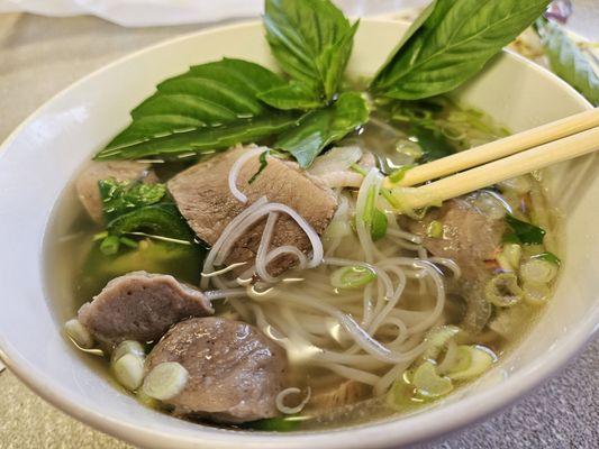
So how far away from us is the thai basil leaf at (206,139) in this picture?
A: 7.0 inches
B: 17.9 inches
C: 4.3 inches
D: 11.1 inches
Answer: D
Would you say the halved meatball at (223,369) is wider than 0.7 inches?
A: No
B: Yes
Answer: B
Is it the halved meatball at (223,369) or the dark gray beef slice at (270,183) that's closer to the camera?
A: the halved meatball
B: the dark gray beef slice
Answer: A
real length of the thai basil leaf at (206,139)?
A: 1.2 inches
B: 2.6 inches
C: 0.8 inches
D: 1.8 inches
Answer: B
Measure the width of the wooden chopstick at (507,167) from the image.
Answer: 0.2 inches
